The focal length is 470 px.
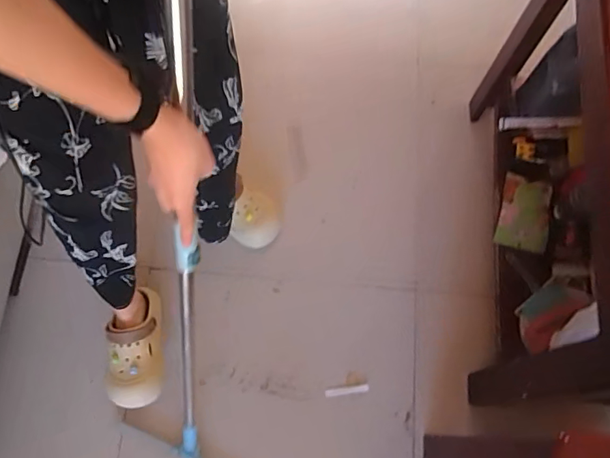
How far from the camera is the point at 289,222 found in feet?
3.693

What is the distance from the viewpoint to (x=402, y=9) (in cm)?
139.9

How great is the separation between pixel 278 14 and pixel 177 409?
43.16 inches

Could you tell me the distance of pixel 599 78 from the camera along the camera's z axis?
0.705 meters

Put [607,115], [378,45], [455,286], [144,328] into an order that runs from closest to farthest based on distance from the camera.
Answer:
[607,115], [144,328], [455,286], [378,45]

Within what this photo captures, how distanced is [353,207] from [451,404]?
1.605 feet

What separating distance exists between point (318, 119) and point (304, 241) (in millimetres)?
350

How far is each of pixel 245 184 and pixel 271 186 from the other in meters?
0.088

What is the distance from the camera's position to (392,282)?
3.540ft

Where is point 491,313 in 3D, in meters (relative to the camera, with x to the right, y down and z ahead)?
(0.362, 0.171, 0.947)

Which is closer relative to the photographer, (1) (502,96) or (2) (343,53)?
(1) (502,96)

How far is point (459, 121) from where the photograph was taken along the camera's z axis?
1.241 m

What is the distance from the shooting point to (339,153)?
4.017ft

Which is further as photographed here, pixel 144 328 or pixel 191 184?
pixel 144 328

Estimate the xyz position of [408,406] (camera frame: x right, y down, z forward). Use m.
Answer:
(0.213, 0.371, 0.959)

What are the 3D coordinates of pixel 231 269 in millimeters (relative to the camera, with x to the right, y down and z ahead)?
(-166, 94, 1041)

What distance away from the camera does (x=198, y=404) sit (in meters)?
0.892

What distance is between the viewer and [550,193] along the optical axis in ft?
3.420

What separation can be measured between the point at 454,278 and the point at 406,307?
115 millimetres

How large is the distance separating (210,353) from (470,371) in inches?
20.84

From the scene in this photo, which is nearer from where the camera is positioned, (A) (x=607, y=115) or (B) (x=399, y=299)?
(A) (x=607, y=115)

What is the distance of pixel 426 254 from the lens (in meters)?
1.090

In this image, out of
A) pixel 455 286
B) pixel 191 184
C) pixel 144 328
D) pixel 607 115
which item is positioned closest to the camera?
pixel 191 184
